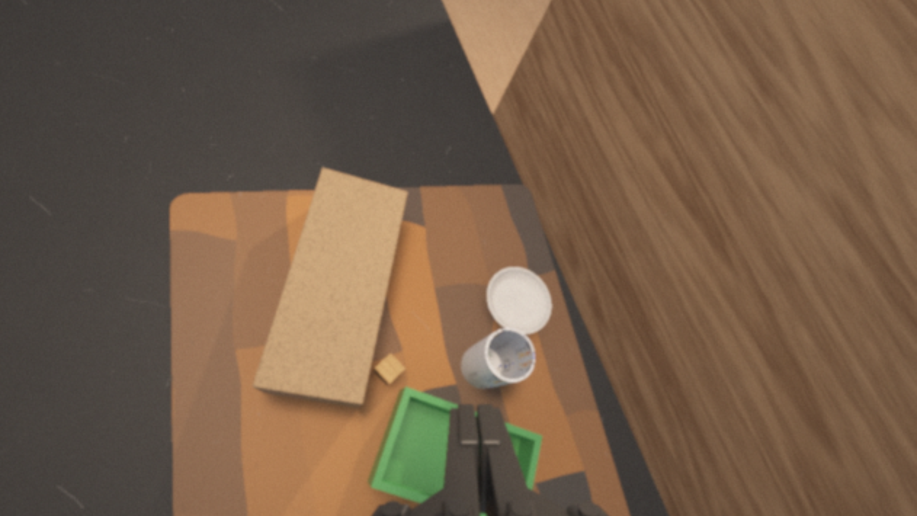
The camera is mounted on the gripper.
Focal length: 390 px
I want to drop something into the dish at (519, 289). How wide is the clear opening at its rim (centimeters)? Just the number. 8.0
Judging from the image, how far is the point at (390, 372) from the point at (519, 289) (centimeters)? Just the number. 19.6
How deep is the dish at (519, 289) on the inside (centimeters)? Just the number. 1.1
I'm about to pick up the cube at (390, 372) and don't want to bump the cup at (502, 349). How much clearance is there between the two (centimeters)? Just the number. 6.7
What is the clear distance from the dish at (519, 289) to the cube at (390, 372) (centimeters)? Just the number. 12.3
